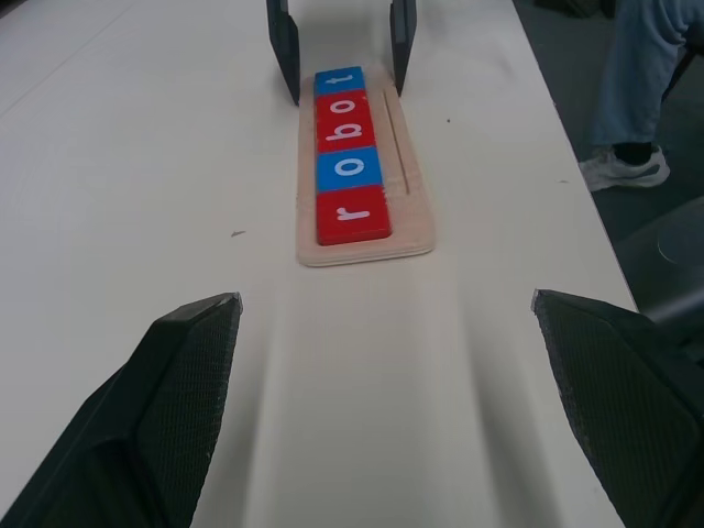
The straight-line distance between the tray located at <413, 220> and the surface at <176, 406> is 146 millimeters.
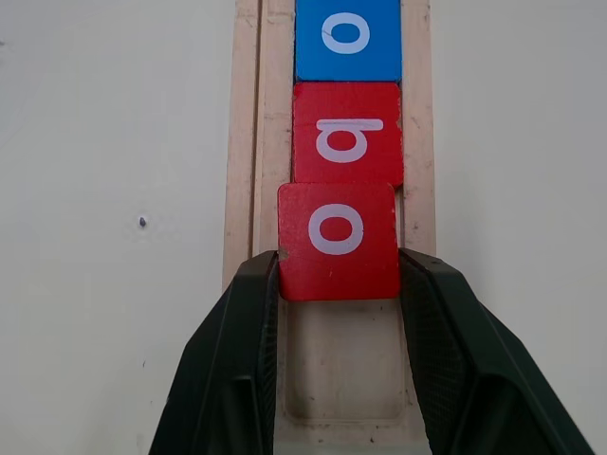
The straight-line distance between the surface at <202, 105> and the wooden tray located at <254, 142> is 20 millimeters.
